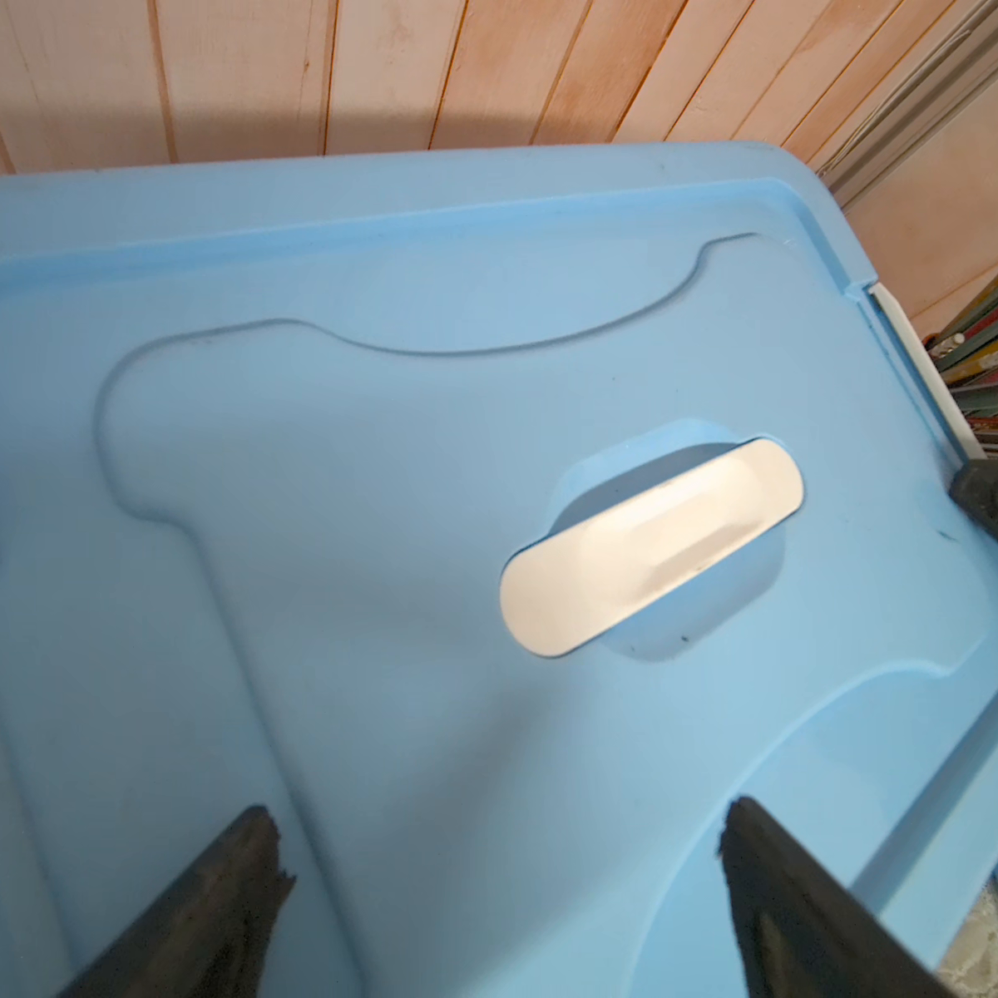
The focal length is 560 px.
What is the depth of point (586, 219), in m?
0.182
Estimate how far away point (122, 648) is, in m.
0.100
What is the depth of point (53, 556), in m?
0.100
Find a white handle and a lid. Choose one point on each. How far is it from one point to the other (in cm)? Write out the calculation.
White handle: pixel (606, 566), depth ≈ 14.0 cm
Lid: pixel (168, 434), depth ≈ 11.1 cm
Offset in the image plane ≈ 9.7 cm
Depth offset = 14.0 - 11.1 = 2.9 cm
Distance = sqrt(offset in the image plane^2 + depth offset^2) = sqrt(9.7^2 + 2.9^2) = 10.1 cm
